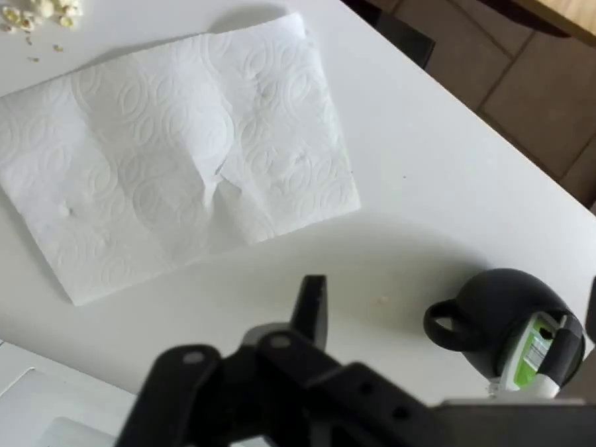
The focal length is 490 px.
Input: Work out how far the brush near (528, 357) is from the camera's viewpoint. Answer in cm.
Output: 41.0 centimetres.
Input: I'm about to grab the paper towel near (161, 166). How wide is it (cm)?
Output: 17.8 centimetres.
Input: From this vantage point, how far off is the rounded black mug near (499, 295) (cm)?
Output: 43.5 centimetres.
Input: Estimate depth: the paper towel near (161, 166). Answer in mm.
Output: 409 millimetres.
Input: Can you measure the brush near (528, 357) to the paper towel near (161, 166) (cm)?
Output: 34.8 centimetres.
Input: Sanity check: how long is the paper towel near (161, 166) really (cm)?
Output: 27.5 centimetres.
